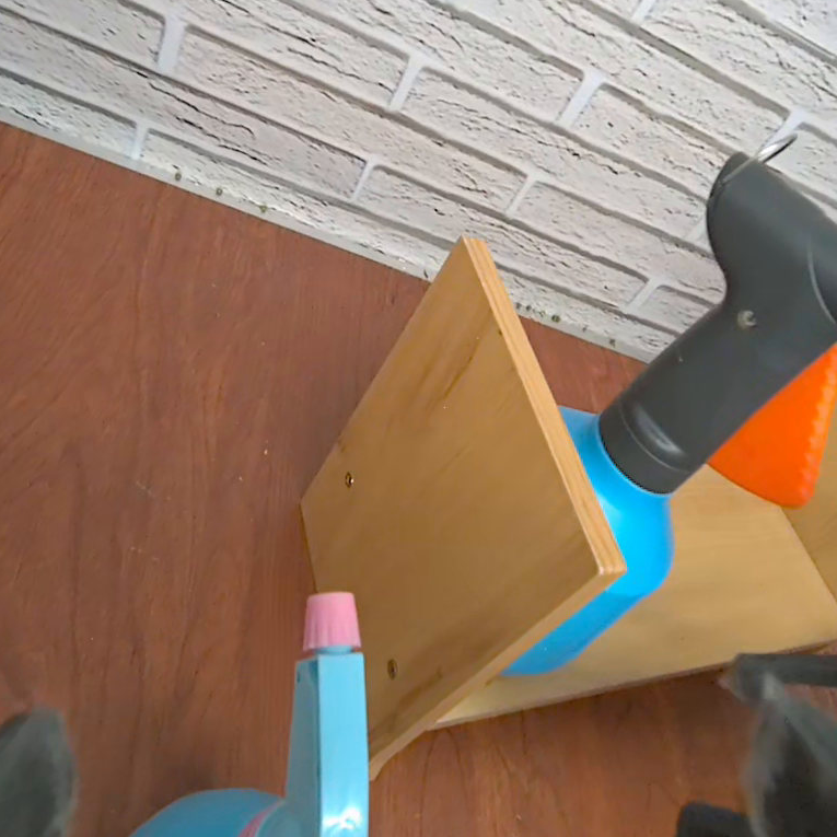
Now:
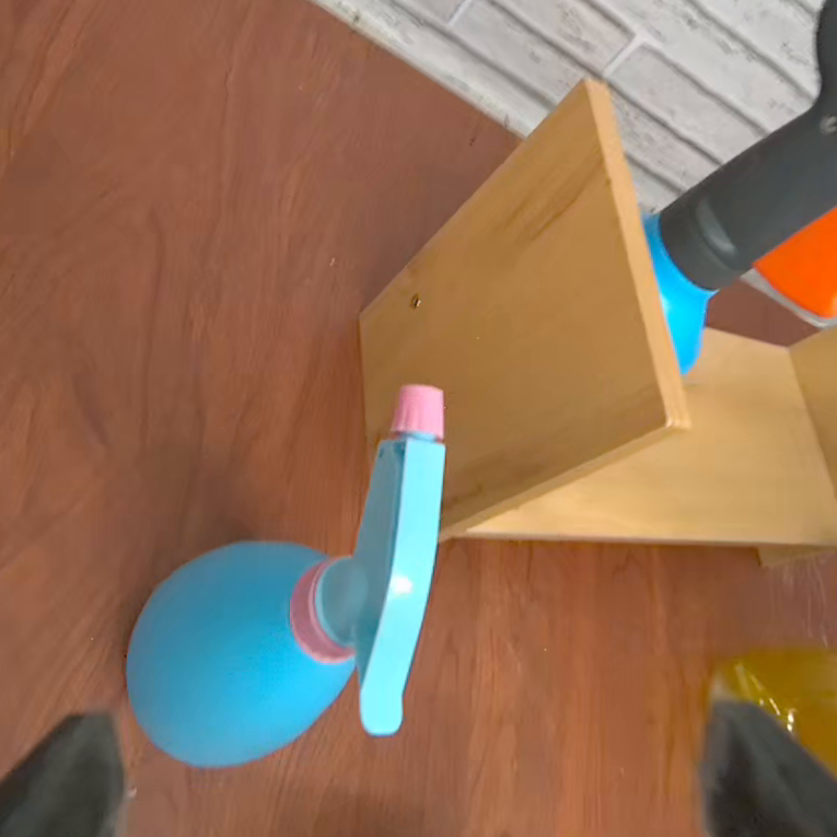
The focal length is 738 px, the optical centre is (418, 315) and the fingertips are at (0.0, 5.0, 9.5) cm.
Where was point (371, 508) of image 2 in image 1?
[295, 744]
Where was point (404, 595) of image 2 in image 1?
out of view
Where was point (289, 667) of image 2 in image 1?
out of view
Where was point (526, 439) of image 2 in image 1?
[475, 608]
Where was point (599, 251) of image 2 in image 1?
[503, 402]
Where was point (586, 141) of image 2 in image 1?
[474, 298]
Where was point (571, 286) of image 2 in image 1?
[485, 442]
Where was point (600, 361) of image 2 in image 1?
[526, 515]
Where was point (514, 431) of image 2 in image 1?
[462, 602]
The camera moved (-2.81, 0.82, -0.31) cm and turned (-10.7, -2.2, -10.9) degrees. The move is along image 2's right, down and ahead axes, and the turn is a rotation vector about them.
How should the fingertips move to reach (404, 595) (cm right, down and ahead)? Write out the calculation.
In image 1: out of view, so can't triangulate
Depth: about 20.7 cm
Right of the camera: about -0.4 cm
Down from the camera: about 7.3 cm
From the fingertips = (right, down, depth) - fingertips = (-0.4, 7.3, 20.7) - (0.0, 5.0, 9.5) = (-0.4, 2.3, 11.2) cm
Would closing now pinch that exact spot? no
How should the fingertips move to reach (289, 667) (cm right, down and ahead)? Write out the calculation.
In image 1: out of view, so can't triangulate
Depth: about 25.0 cm
Right of the camera: about -4.4 cm
Down from the camera: about 11.2 cm
From the fingertips = (right, down, depth) - fingertips = (-4.4, 11.2, 25.0) - (0.0, 5.0, 9.5) = (-4.4, 6.2, 15.5) cm
Would closing now pinch that exact spot? no
